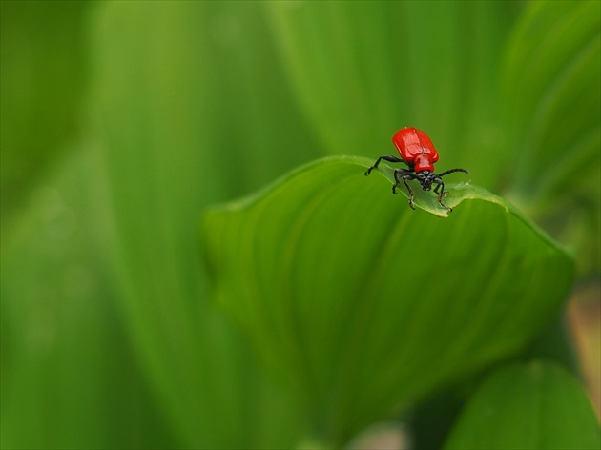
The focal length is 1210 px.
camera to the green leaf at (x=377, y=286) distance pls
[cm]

That's 9.3 centimetres.

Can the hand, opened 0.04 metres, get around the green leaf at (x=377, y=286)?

yes

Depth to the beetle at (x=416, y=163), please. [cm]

Estimated at 9.9 centimetres.

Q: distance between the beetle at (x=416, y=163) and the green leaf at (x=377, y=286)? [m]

It comes to 0.012 metres.

